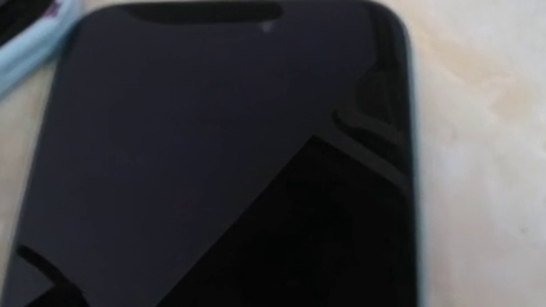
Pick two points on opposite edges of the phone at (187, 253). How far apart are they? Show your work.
True size ~ 7.1 cm
Opposite edges: (11, 253), (419, 253)
Size in pixels = 419 - 11 = 408 px
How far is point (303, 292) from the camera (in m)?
0.116
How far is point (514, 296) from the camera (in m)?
0.123
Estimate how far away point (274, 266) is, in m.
0.118
